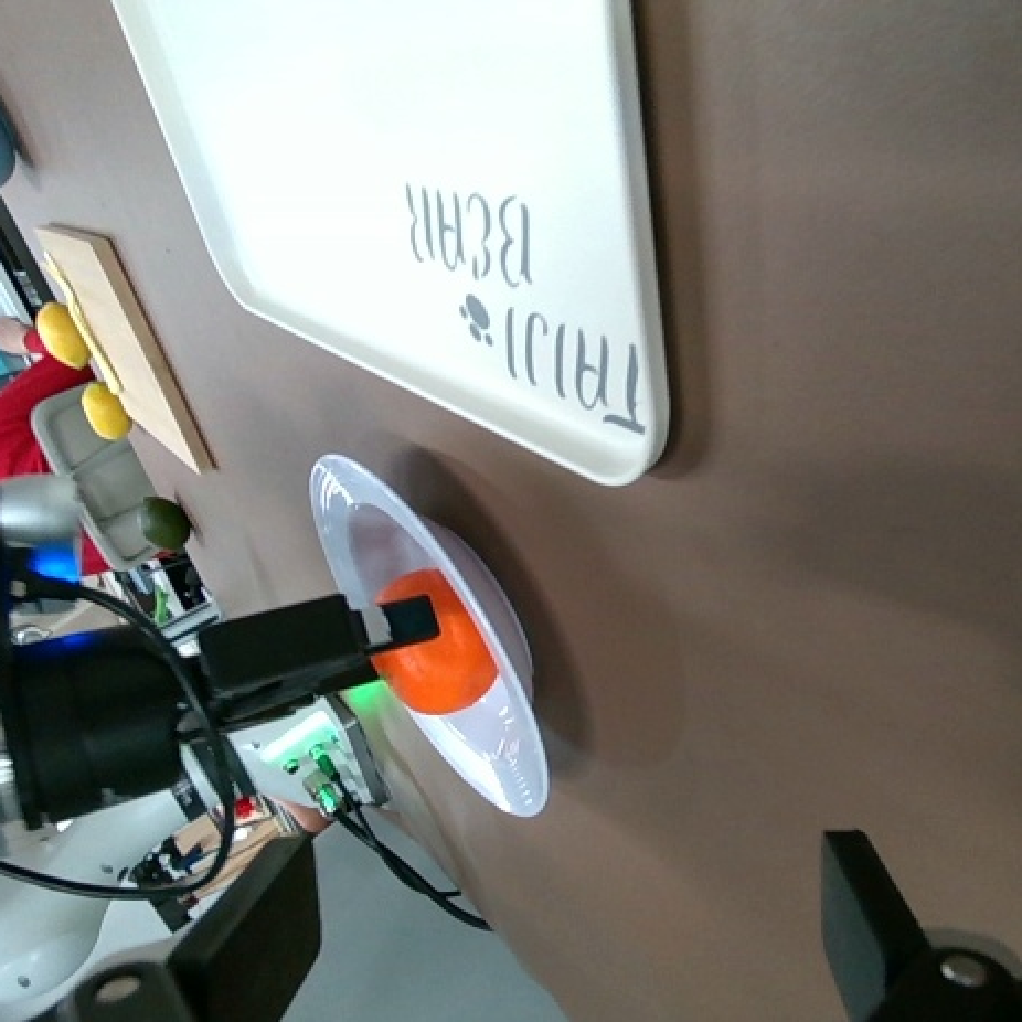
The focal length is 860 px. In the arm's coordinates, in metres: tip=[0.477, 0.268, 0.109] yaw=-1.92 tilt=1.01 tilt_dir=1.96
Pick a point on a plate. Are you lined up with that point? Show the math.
Plate: pixel (374, 539)
Going straight down, the gripper lands at: (905, 583)
Offset right in the picture ≈ -0.299 m
Offset up in the picture ≈ -0.170 m (measured parallel to the ground, though from here the point appears above the landing spot)
Picture right, in the arm's axes = (cos(yaw), sin(yaw)) = (cos(-1.92), sin(-1.92)) = (-0.342, -0.940)
Picture up, in the arm's axes = (-sin(yaw), cos(yaw)) = (0.940, -0.342)
Move = offset right * picture right + offset up * picture up = -0.299 * (-0.342, -0.940) + (-0.170) * (0.940, -0.342) = (-0.058, 0.339) m
New position = tip + move = (0.477, 0.268) + (-0.058, 0.339) = (0.419, 0.607) m
Length of the move = sqrt((-0.058)^2 + 0.339^2) = 0.344 m
Lined up (within 0.02 m)? 0.344 >= 0.02, so no
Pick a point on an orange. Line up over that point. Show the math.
Orange: pixel (438, 674)
Going straight down, the gripper lands at: (905, 583)
Offset right in the picture ≈ -0.191 m
Offset up in the picture ≈ -0.172 m
Picture right, in the arm's axes = (cos(yaw), sin(yaw)) = (cos(-1.92), sin(-1.92)) = (-0.342, -0.940)
Picture up, in the arm's axes = (-sin(yaw), cos(yaw)) = (0.940, -0.342)
Move = offset right * picture right + offset up * picture up = -0.191 * (-0.342, -0.940) + (-0.172) * (0.940, -0.342) = (-0.096, 0.238) m
New position = tip + move = (0.477, 0.268) + (-0.096, 0.238) = (0.381, 0.506) m
Length of the move = sqrt((-0.096)^2 + 0.238^2) = 0.257 m
Lined up before the move (within 0.02 m)? 0.257 >= 0.02, so no
